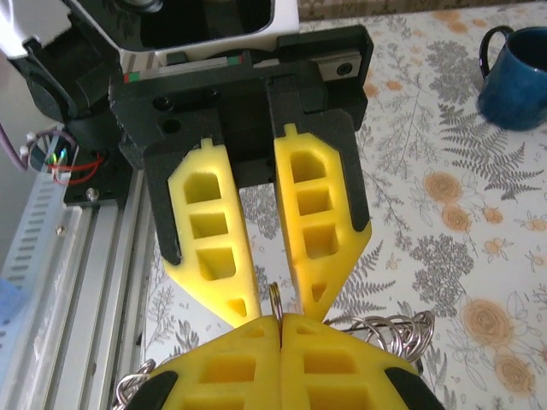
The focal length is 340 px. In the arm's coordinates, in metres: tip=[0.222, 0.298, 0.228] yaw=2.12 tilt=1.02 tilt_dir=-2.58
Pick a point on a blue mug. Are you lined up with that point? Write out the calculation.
Blue mug: at (514, 94)
Spot straight below the gripper: (283, 393)
Gap right in the image ≈ 0.269 m
Gap up in the image ≈ 0.286 m
Image right, in the arm's axes = (cos(yaw), sin(yaw)) = (cos(2.12), sin(2.12)) = (-0.522, 0.853)
Image up, in the arm's axes = (-sin(yaw), cos(yaw)) = (-0.853, -0.522)
Move = gap right × image right + gap up × image up = 0.269 × (-0.522, 0.853) + 0.286 × (-0.853, -0.522) = (-0.384, 0.080) m
New position = tip + move = (0.222, 0.298) + (-0.384, 0.080) = (-0.162, 0.378) m
Distance to move = √((-0.384)² + 0.080²) = 0.392 m
Lined up (within 0.02 m)? 0.392 ≥ 0.02, so no
